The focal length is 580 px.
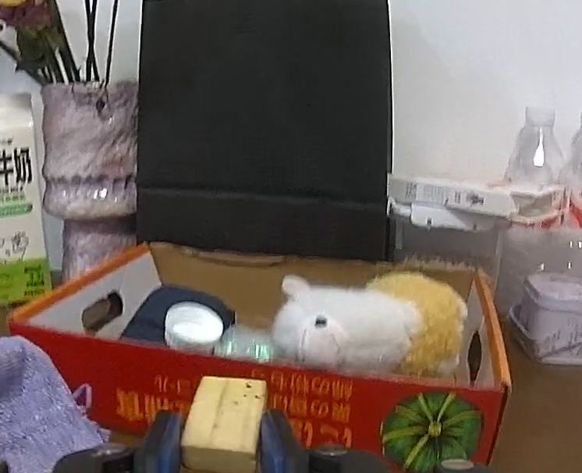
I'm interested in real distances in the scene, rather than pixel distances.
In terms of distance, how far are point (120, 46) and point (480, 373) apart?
0.560 metres

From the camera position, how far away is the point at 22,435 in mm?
189

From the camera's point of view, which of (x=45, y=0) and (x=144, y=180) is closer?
(x=45, y=0)

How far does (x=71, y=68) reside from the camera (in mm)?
576

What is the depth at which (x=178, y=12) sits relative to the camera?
0.542 metres

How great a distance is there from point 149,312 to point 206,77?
0.242 meters

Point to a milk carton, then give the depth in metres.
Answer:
(8, 209), 0.577 metres

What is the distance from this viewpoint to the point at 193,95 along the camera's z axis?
21.79 inches

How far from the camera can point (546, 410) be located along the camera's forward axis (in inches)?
15.93

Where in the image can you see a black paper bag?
(266, 115)

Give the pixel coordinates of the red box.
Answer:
(297, 412)

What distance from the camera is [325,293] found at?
1.125 feet

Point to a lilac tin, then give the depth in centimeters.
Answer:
[578, 318], 47.7 centimeters

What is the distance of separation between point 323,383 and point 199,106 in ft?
1.093

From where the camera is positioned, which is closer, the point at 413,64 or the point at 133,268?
the point at 133,268

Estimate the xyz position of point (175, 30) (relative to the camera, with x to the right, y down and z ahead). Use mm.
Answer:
(-110, -207, 545)

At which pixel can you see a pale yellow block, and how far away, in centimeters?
(225, 424), 14.7 centimeters

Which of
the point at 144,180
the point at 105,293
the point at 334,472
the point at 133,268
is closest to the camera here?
the point at 334,472

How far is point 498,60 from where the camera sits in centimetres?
58.0

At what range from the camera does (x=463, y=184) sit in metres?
0.504

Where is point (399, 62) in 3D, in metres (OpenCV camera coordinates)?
(0.121, -0.190, 0.607)

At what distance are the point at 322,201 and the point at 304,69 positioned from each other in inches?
4.88
